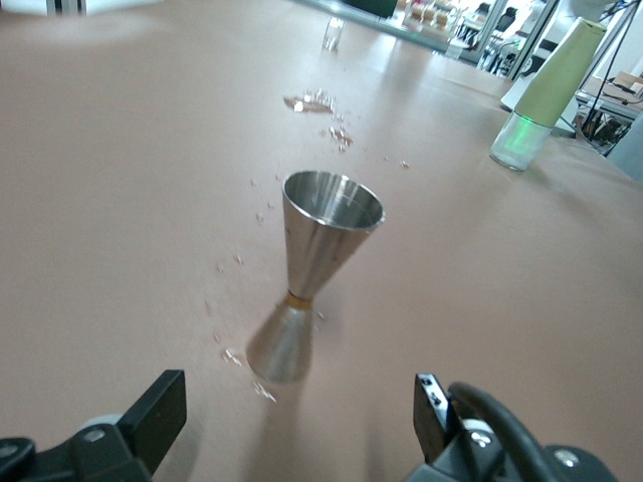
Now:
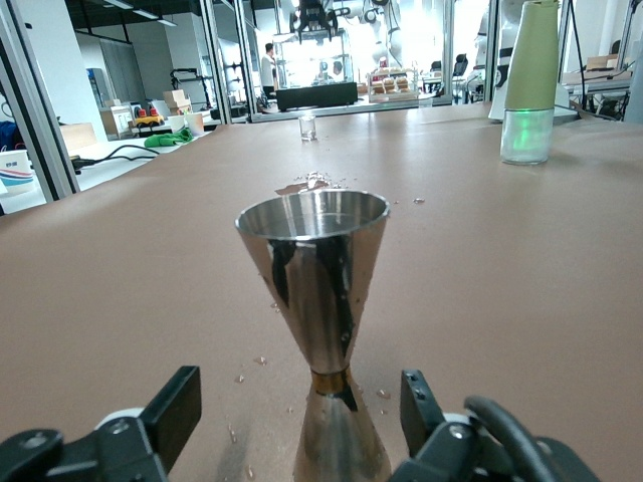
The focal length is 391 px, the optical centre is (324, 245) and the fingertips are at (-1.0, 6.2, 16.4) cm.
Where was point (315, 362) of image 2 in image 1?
[294, 287]
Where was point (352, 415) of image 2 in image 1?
[304, 328]
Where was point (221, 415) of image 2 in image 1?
[201, 289]
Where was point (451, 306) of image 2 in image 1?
[392, 270]
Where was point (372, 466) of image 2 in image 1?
[303, 361]
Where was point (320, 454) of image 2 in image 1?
[272, 342]
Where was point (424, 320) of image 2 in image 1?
[368, 274]
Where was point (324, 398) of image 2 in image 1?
[290, 310]
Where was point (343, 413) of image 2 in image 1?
[299, 325]
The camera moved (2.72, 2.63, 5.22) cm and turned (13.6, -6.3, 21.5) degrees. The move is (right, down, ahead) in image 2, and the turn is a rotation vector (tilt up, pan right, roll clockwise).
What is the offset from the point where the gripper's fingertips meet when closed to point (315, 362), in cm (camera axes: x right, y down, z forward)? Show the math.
Match in image 1: (294, 287)
Lens distortion: small
With the camera's turn undone = (294, 287) rotated by (-13.6, 6.3, -21.5) degrees = (372, 384)
Disparity in x = 372 - 315 = 57 px
Pixels from centre = 372 - 324 = 48 px
Depth = (focal length * move right - pixels from centre * move ahead) / disparity = (391 * 2.72 - 48 * 5.22) / 57 = (1063.52 - 250.56) / 57 = 812.96 / 57 = 14.3 cm
Right of the camera = (x - centre x) * depth / focal length = (315 - 324) * 14.3 / 391 = -0.3 cm
Down from the camera = (y - centre y) * depth / focal length = (362 - 245) * 14.3 / 391 = 4.3 cm
From the fingertips = (right, down, depth) - fingertips = (-0.3, 4.3, 14.3) - (-1.0, 6.2, 16.4) = (0.7, -1.9, -2.1) cm
Between the fingers? no
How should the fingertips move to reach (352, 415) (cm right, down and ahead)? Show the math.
Match in image 1: (304, 328)
Lens distortion: small
With the camera's turn undone = (304, 328) rotated by (-13.6, 6.3, -21.5) degrees = (399, 424)
Disparity in x = 399 - 352 = 47 px
Pixels from centre = 399 - 324 = 75 px
Depth = (focal length * move right - pixels from centre * move ahead) / disparity = (391 * 2.72 - 75 * 5.22) / 47 = (1063.52 - 391.5) / 47 = 672.02 / 47 = 14.3 cm
Right of the camera = (x - centre x) * depth / focal length = (352 - 324) * 14.3 / 391 = 1.0 cm
Down from the camera = (y - centre y) * depth / focal length = (415 - 245) * 14.3 / 391 = 6.2 cm
From the fingertips = (right, down, depth) - fingertips = (1.0, 6.2, 14.3) - (-1.0, 6.2, 16.4) = (2.0, 0.0, -2.1) cm
Between the fingers? maybe
